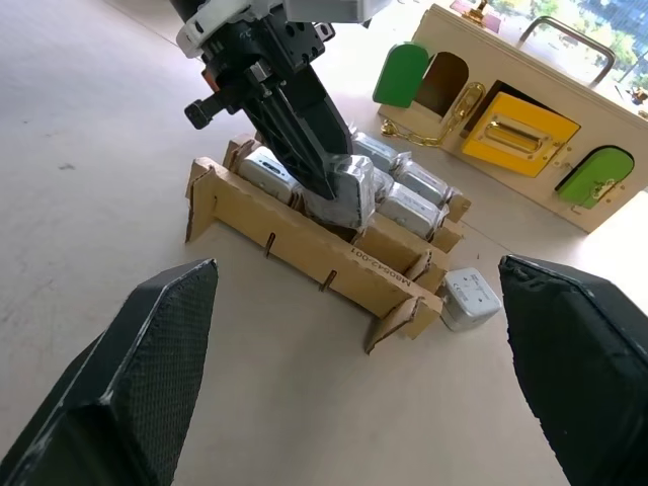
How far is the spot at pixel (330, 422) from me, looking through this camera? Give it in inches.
Somewhere near 8.4 inches.
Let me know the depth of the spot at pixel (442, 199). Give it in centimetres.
Somewhere near 31.9 centimetres.
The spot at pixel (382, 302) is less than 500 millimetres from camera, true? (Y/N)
Y
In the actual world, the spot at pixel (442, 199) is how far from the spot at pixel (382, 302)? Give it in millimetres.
It's about 111 millimetres.
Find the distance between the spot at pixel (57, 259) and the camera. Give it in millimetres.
Roughly 222 millimetres.
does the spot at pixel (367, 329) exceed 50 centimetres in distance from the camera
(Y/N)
N
